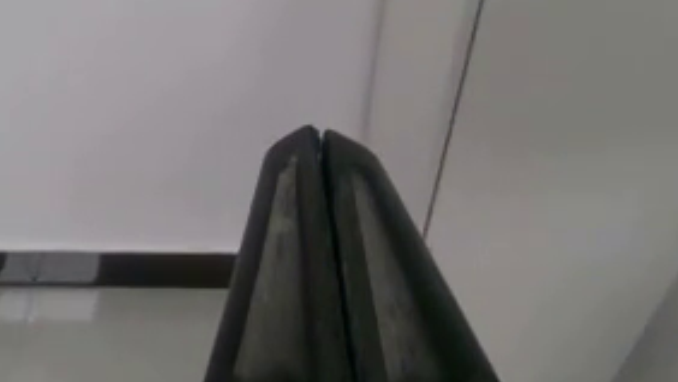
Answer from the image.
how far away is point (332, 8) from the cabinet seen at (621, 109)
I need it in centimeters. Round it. 33
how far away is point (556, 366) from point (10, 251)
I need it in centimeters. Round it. 68
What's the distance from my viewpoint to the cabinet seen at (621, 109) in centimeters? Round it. 57
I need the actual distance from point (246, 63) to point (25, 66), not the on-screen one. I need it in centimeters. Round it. 23
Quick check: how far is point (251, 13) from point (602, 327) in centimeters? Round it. 46
